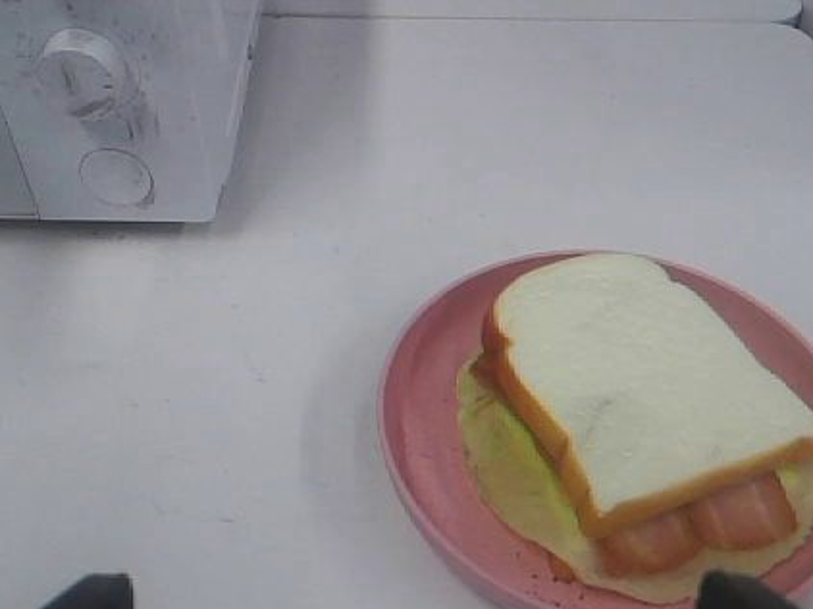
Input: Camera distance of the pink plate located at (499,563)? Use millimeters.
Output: 396 mm.
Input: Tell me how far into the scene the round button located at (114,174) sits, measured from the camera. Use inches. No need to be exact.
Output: 19 in.
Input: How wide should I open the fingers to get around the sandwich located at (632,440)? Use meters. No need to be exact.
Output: 0.16 m.
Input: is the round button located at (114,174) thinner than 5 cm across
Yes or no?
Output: Yes.
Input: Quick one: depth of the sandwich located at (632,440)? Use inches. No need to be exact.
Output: 15 in.
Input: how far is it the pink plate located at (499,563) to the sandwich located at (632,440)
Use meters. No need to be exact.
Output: 0.07 m.
